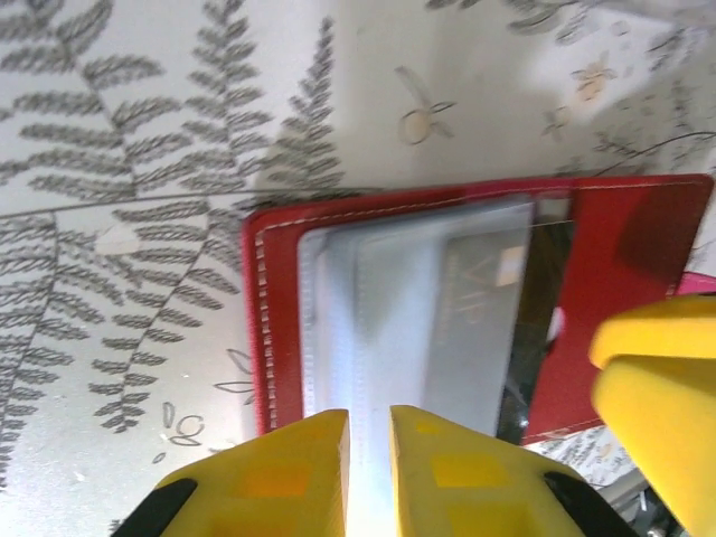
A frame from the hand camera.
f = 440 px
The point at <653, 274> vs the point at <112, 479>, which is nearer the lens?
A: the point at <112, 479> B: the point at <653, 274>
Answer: A: the point at <112, 479>
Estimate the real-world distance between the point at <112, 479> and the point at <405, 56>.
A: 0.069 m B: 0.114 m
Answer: B: 0.114 m
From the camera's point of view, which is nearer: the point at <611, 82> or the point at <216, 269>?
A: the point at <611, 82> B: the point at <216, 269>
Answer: B: the point at <216, 269>
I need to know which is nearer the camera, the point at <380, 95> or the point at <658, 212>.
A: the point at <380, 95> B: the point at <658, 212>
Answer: A: the point at <380, 95>
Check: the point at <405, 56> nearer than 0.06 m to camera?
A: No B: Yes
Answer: A: No
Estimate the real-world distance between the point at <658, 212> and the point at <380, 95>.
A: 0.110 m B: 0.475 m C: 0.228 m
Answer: A: 0.110 m
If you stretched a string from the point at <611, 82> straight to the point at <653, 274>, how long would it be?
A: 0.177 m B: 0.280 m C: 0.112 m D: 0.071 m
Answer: D: 0.071 m
